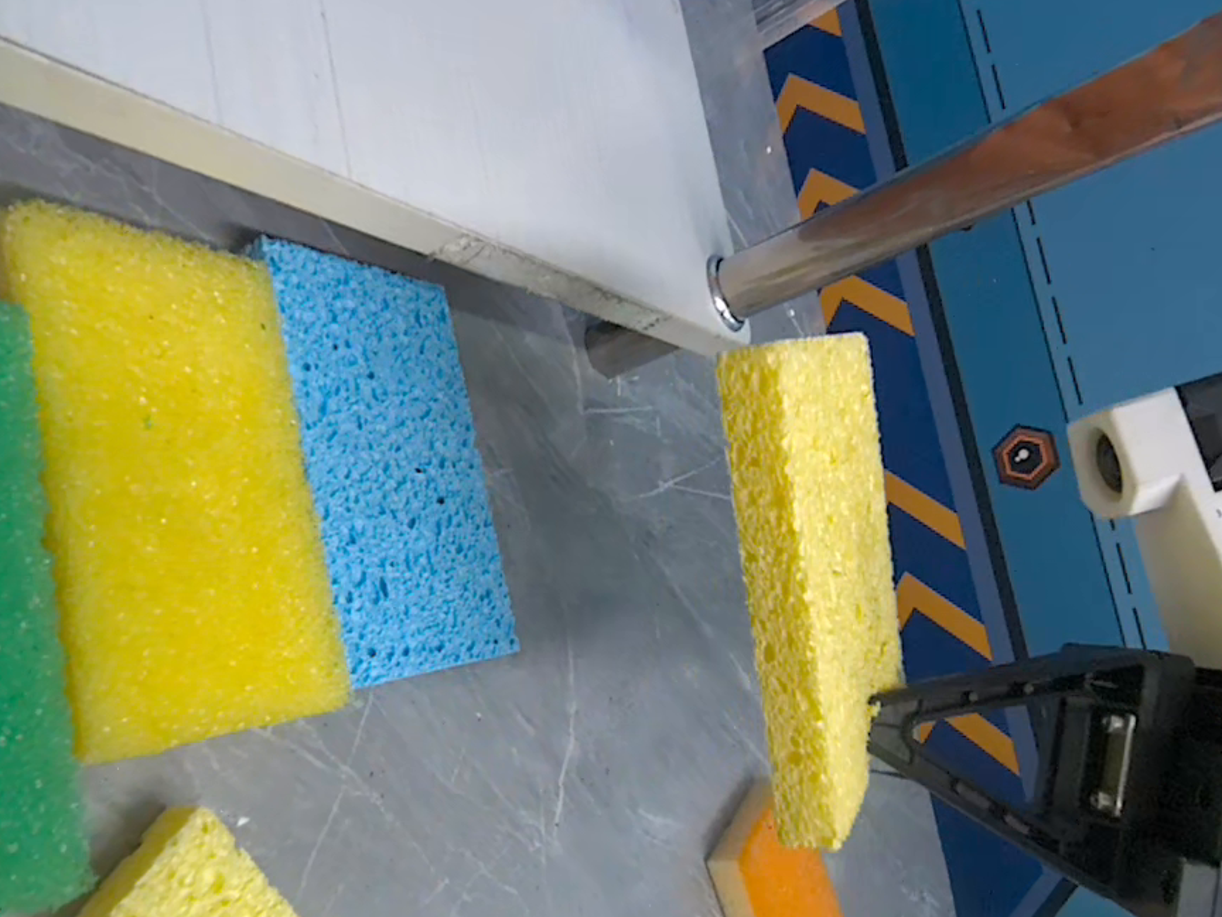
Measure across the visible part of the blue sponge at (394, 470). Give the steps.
Physical span ≈ 12.0 cm
Endpoints: (346, 261), (440, 669)
Apparent span = √((440 - 346)² + (669 - 261)²) = 419 px
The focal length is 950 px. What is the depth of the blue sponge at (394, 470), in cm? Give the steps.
Distance from the camera = focal length × physical span / apparent span = 950 × 12.0 / 419 = 27.2 cm
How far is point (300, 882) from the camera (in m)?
0.25
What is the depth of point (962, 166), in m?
0.34
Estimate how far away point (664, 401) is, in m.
0.48
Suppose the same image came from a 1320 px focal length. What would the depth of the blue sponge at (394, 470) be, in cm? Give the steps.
Distance from the camera = focal length × physical span / apparent span = 1320 × 12.0 / 419 = 37.8 cm
